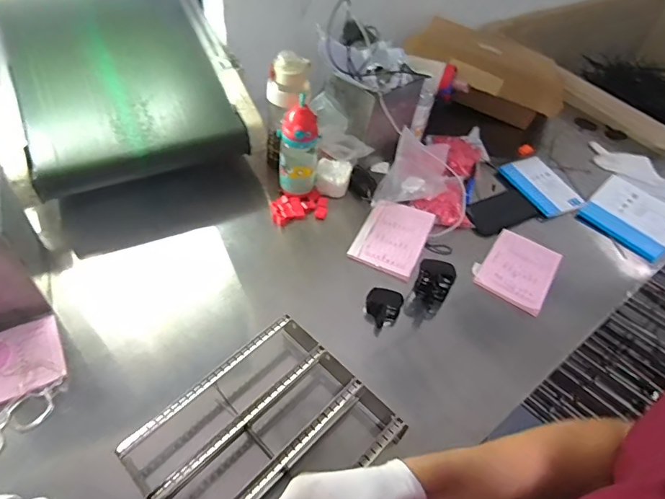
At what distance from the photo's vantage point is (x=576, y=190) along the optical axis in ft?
3.627

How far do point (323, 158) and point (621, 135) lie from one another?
874 mm

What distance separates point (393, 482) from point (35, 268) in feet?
2.334

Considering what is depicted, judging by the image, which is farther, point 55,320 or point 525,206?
point 525,206

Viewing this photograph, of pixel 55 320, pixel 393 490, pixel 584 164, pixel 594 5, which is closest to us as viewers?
pixel 393 490

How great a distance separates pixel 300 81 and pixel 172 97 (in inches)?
10.79

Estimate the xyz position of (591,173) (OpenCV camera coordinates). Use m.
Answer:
(0.636, -0.188, 1.150)

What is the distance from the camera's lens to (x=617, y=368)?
135.6 cm

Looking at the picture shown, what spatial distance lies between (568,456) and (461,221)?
632 mm

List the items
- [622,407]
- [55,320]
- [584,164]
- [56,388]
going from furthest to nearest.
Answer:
[622,407] → [584,164] → [55,320] → [56,388]

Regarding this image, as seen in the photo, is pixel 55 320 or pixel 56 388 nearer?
pixel 56 388

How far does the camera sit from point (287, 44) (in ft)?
3.438

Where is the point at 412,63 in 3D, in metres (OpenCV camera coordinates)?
(0.181, -0.428, 1.036)

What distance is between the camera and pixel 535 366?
1.464 meters

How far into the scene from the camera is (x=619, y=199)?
103.4cm

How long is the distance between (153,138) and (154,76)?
17.1 centimetres

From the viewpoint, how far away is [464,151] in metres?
1.090

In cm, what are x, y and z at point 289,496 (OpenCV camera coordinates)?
(-3.4, 19.3, 34.6)

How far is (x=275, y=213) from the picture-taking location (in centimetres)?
91.8

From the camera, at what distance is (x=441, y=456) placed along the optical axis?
0.373 m

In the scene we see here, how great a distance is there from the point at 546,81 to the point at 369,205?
26.93 inches

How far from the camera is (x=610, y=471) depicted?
0.381 meters

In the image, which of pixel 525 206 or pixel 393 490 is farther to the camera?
pixel 525 206
